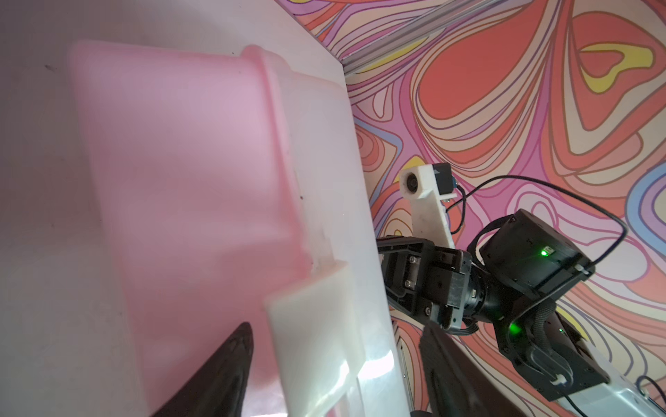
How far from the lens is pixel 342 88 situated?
0.620 meters

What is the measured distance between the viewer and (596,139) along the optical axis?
1.555 feet

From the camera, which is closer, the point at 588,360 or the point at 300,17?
the point at 588,360

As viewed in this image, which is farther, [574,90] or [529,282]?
[574,90]

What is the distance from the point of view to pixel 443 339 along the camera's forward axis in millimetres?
82

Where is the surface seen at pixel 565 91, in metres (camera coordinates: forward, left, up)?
(0.490, -0.486, 0.223)

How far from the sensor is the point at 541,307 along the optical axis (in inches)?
9.34

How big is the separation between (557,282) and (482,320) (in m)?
0.080

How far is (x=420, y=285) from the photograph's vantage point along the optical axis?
0.213 meters

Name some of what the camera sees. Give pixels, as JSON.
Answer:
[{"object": "white latch", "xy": [313, 325]}]

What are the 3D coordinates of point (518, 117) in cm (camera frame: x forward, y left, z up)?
(53.1, -41.8, 18.7)

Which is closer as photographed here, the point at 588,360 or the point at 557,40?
the point at 588,360

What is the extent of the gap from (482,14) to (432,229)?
0.592 meters

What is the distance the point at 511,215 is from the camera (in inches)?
9.43

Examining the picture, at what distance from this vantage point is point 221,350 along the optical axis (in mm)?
76

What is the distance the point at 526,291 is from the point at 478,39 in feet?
1.878

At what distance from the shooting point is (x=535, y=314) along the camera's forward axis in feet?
0.783

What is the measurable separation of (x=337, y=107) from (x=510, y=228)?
449mm
